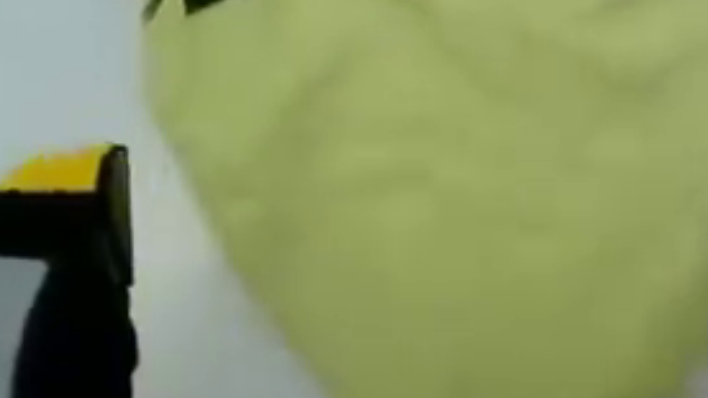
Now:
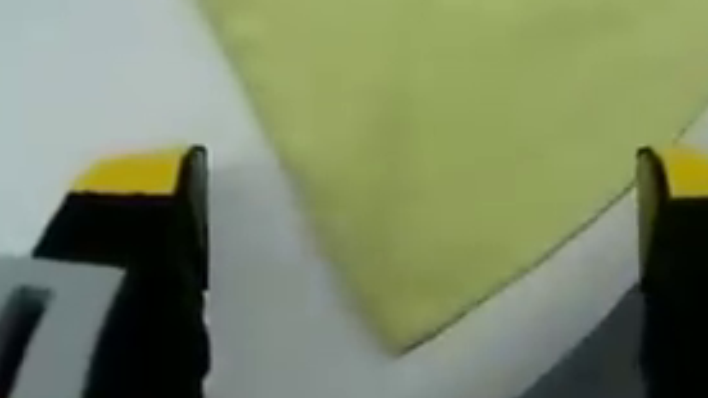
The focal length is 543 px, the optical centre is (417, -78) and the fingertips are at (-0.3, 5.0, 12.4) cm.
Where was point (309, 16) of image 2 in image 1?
[367, 300]
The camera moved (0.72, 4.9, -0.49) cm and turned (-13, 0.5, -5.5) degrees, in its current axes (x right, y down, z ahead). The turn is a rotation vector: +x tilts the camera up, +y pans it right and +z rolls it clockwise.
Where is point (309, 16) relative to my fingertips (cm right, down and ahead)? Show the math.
Same point in image 1: (367, 300)
Lens distortion: too large to triangulate
Depth ~ 16.2 cm
Right of the camera = (x - centre x) * depth / focal length = (309 - 417) * 16.2 / 543 = -3.2 cm
Down from the camera = (y - centre y) * depth / focal length = (16 - (-78)) * 16.2 / 543 = 2.8 cm
Offset = (right, down, depth) - fingertips = (-3.2, 2.8, 16.2) - (-0.3, 5.0, 12.4) = (-2.9, -2.2, 3.8) cm
Between the fingers? no
